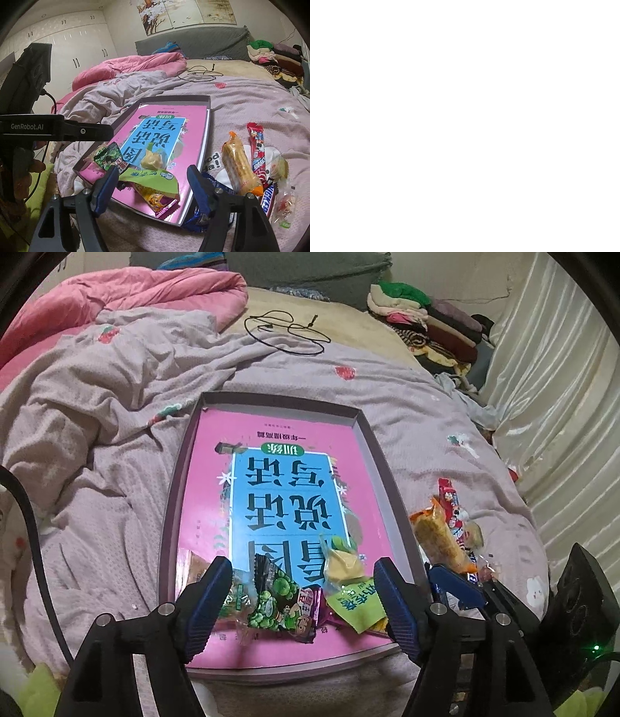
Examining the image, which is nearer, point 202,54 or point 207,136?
point 207,136

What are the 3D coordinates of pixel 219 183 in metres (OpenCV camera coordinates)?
(0.080, 0.058, 0.119)

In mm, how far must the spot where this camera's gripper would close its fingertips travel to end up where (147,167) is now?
46

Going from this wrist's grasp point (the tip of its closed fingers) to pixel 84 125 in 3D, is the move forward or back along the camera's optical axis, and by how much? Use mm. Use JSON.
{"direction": "back", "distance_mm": 30}

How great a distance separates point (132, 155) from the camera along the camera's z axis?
22.9 cm

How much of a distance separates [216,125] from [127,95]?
0.372 metres

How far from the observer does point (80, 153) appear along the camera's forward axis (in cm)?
29.7

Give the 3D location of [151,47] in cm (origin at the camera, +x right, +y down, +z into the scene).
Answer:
(-3.2, -170.3, 183.2)

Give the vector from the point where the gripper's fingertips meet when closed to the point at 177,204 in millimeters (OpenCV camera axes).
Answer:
(28, 51, 3)

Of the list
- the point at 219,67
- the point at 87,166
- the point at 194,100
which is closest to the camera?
the point at 87,166

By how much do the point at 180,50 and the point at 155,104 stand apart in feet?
6.248

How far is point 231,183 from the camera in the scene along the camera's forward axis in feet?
0.446

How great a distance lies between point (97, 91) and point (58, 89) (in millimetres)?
1863

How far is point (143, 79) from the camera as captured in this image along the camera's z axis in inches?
21.77

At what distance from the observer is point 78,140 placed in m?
0.092

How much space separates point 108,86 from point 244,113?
1.771ft

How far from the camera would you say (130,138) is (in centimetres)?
27.2

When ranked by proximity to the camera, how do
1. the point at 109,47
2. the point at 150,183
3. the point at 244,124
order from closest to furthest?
the point at 150,183 → the point at 244,124 → the point at 109,47

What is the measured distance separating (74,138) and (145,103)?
314 mm

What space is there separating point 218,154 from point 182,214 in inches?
4.47

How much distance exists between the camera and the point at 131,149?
24.4 centimetres

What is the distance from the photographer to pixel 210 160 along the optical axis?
177 mm

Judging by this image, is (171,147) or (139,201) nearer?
(139,201)

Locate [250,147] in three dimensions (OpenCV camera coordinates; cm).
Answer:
(16.6, 2.1, 15.5)

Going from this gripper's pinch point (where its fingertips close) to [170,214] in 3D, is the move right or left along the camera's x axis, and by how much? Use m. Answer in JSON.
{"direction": "right", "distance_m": 0.019}

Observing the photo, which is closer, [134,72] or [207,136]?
[207,136]

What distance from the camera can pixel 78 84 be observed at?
0.676 metres
